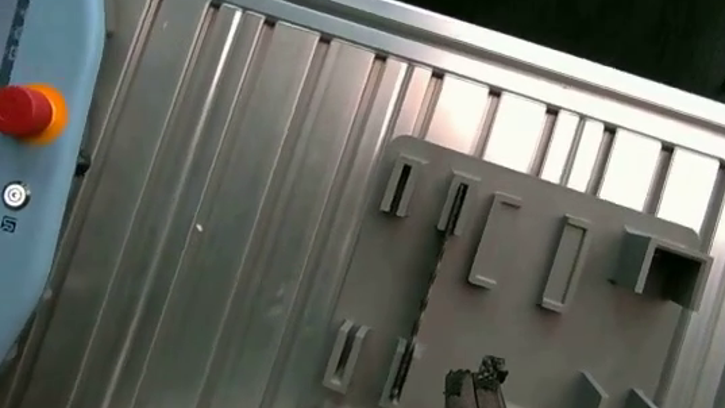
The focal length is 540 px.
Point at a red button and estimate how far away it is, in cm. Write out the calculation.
Location: (24, 108)
Edges: (27, 88), (27, 137)
Span in pixels = 137 - 88 = 49 px
Physical span ≈ 2.8 cm
Depth = focal length × physical span / span in pixels = 540 × 2.8 / 49 = 30.9 cm
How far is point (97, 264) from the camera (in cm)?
35.1
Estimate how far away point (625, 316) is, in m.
0.34
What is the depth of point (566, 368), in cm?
33.9
